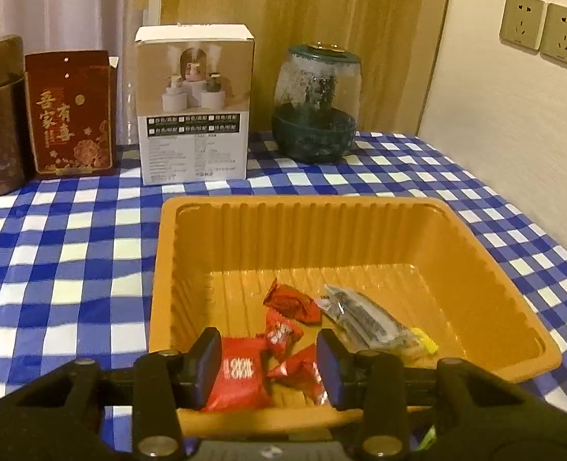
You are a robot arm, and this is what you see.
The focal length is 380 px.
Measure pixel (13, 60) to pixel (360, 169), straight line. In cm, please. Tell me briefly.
The distance of pixel (13, 60) from pixel (360, 169) is about 50.5 centimetres.

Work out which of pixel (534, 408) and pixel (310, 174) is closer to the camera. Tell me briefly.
Of pixel (534, 408) and pixel (310, 174), the lower depth value goes to pixel (534, 408).

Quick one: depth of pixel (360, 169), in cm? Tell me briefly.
The estimated depth of pixel (360, 169) from the camera is 56.5 centimetres.

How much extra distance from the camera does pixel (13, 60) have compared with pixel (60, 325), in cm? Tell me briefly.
Measured from the camera, pixel (13, 60) sits behind pixel (60, 325) by 8.1 centimetres.

